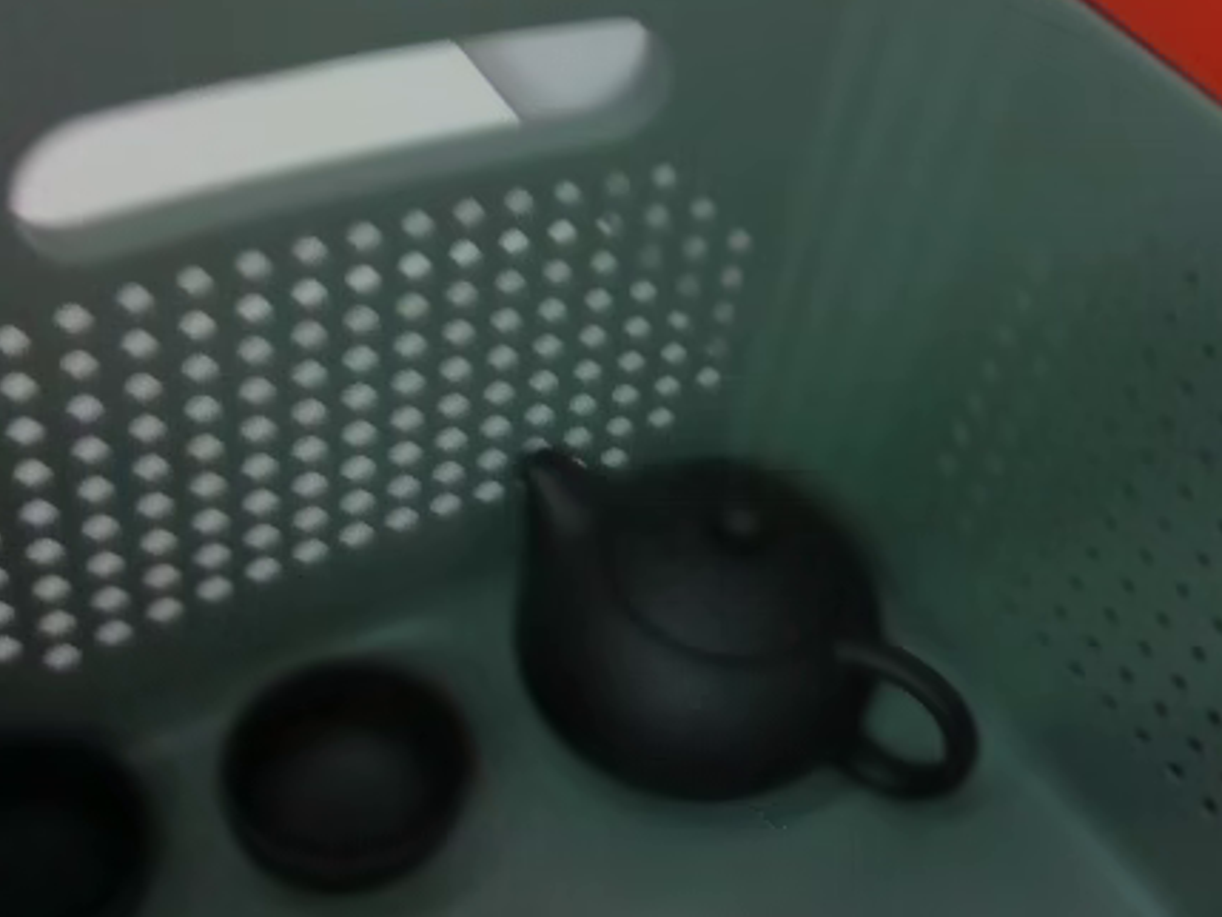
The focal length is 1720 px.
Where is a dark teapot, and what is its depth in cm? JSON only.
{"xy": [707, 653], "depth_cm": 35.6}
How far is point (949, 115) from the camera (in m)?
0.35
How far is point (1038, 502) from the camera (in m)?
0.37
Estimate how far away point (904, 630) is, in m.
0.42
